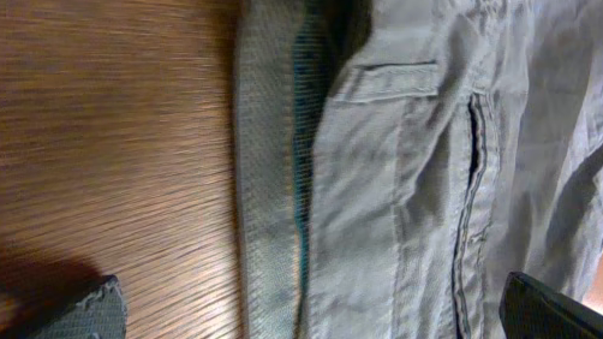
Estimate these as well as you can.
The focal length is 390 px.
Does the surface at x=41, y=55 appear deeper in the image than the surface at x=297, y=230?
nope

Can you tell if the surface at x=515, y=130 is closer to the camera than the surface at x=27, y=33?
nope

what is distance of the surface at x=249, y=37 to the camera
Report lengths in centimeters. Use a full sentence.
The surface at x=249, y=37 has a depth from the camera of 11.2 centimetres.

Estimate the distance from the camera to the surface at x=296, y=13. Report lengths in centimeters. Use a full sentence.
Measured from the camera, the surface at x=296, y=13 is 11.5 centimetres away.

